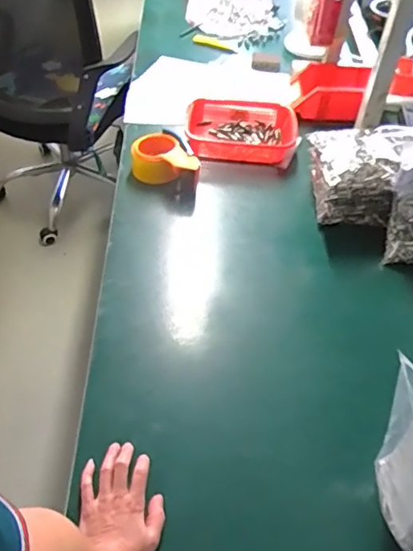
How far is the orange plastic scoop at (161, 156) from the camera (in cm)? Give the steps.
Edges: (130, 163), (200, 163)
Real size ≈ 13.0 cm
Size in pixels = 200 − 130 = 70 px
Focal length ≈ 540 px
Depth = focal length × real size ÷ size in pixels = 540 × 13.0 ÷ 70 = 100.3 cm
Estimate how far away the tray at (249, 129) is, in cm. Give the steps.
Edges: (185, 125), (298, 138)
Real size ≈ 23.3 cm
Size in pixels = √((298 − 185)² + (138 − 125)²) = 114 px
Depth = focal length × real size ÷ size in pixels = 540 × 23.3 ÷ 114 = 110.4 cm
